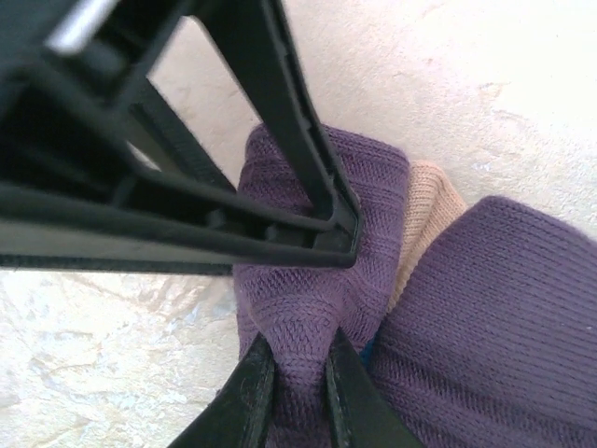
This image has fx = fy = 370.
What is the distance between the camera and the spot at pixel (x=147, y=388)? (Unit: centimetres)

It's about 12.2 centimetres away.

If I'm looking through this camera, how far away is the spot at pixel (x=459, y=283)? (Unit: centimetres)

About 9.6 centimetres.

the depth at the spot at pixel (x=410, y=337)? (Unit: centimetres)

Roughly 9.6 centimetres from the viewpoint.

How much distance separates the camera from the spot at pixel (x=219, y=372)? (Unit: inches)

I'd say 4.7 inches.

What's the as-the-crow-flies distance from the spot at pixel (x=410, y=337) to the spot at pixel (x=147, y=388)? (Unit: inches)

It comes to 3.5 inches.

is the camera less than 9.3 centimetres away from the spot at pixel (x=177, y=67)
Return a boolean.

false

